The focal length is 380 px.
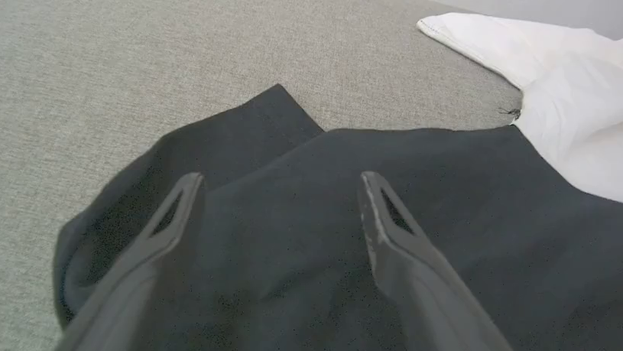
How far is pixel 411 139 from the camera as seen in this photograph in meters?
0.200

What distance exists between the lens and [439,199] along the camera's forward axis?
0.185 meters

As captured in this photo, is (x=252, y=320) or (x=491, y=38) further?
(x=491, y=38)

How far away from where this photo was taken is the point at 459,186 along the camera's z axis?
189 millimetres

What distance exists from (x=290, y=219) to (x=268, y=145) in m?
0.044

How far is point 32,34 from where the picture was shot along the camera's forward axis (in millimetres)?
218

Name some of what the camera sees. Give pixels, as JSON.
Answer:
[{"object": "black sleeve", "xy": [422, 215]}]

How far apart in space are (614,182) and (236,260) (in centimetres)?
20.8

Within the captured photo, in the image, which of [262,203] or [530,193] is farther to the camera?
[530,193]

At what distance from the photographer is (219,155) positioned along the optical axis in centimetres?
18.1

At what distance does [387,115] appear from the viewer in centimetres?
22.1

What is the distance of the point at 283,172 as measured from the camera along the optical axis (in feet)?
0.581

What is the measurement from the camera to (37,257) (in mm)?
145

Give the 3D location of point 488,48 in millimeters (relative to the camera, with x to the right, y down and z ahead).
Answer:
(142, -101, 296)

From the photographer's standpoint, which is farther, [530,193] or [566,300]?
[530,193]

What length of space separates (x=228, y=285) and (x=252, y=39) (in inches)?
6.66

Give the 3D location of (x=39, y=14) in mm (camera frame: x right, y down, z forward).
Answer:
(-185, -108, 233)

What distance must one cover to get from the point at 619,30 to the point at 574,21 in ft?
0.237
